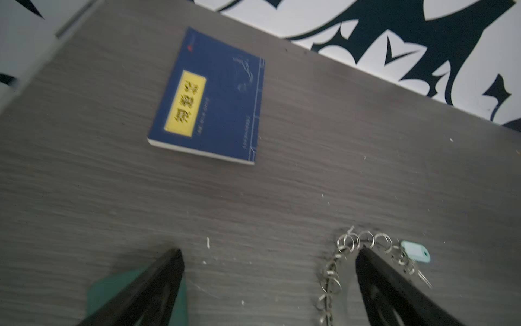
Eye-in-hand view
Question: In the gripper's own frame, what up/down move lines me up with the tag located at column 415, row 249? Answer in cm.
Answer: 15.0 cm down

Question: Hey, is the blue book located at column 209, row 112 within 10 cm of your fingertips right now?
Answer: no

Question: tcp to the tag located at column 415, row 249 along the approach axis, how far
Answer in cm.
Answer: roughly 11.9 cm

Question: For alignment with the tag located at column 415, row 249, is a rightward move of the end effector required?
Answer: yes

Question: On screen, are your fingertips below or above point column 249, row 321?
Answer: above

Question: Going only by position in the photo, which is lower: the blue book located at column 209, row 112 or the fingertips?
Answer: the fingertips

